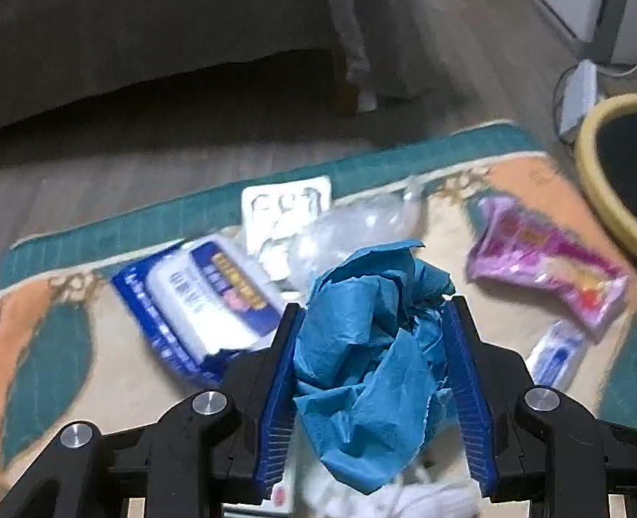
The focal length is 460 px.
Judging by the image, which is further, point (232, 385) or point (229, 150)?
point (229, 150)

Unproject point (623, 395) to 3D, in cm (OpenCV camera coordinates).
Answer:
(18.7, 9.3, 23.3)

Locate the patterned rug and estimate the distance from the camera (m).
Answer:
(29,366), 0.297 m

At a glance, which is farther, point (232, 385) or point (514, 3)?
point (514, 3)

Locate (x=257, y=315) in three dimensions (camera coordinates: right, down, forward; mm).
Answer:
(-34, 32, 254)

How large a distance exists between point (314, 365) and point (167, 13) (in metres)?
0.734

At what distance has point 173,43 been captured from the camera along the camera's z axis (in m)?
0.687

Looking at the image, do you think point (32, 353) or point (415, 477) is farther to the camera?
point (32, 353)

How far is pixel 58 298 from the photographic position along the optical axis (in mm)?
328

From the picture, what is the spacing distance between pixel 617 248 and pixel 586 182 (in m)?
0.060

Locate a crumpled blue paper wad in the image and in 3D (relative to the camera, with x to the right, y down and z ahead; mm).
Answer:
(371,366), at (11, 23, 95)

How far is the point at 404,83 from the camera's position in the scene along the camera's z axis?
0.784 meters

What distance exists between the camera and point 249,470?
6.7 centimetres

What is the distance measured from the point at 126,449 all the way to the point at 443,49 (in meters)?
1.059

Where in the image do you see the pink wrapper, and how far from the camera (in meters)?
(542, 266), 0.281 meters

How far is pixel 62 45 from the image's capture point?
68.3cm

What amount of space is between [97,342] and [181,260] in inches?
4.12

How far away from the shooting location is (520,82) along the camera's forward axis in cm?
84.4

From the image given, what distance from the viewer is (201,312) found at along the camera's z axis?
0.839 feet

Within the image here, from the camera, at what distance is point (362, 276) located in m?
0.108
